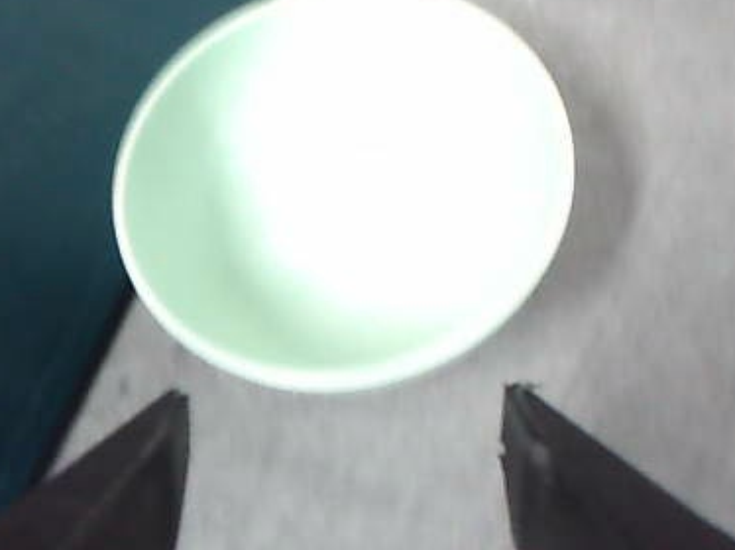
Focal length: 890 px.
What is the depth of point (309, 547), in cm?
26.6
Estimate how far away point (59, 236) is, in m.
0.326
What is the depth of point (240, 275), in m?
0.309
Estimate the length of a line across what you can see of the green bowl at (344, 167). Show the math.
Actual size ≈ 13.6 cm
Edges: (114, 184), (572, 184)
Apparent size = 572 - 114 = 458 px
